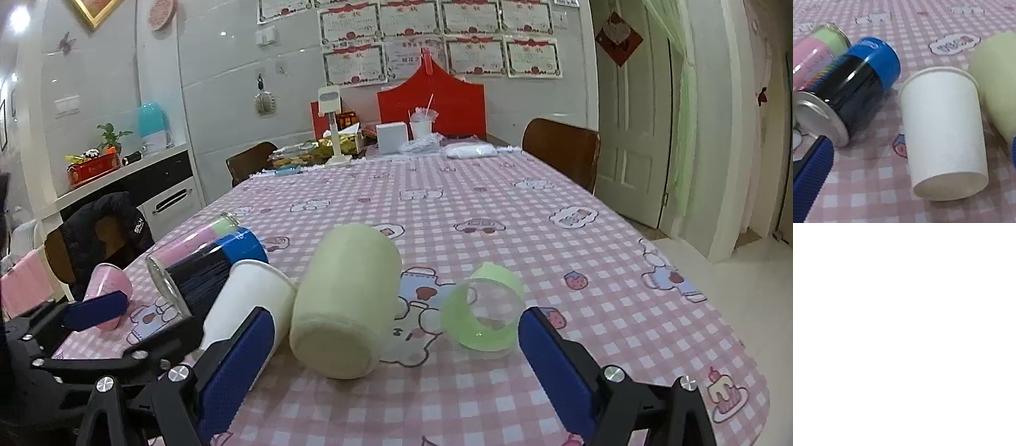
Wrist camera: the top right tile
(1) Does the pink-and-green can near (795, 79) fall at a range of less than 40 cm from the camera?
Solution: yep
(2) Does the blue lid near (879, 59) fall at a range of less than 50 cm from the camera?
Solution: yep
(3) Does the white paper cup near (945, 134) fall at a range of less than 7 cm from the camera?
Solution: nope
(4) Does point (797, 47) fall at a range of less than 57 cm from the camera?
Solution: yep
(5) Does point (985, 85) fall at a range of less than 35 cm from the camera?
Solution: yep
